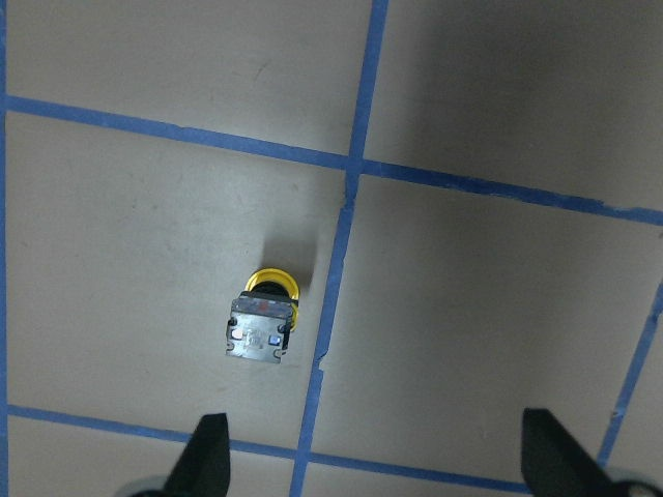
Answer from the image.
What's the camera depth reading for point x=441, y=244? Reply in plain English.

The camera sees point x=441, y=244 at a depth of 0.344 metres.

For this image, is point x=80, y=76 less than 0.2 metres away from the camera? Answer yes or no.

no

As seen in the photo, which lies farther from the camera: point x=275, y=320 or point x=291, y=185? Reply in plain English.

Between point x=275, y=320 and point x=291, y=185, the more distant from the lens is point x=291, y=185.

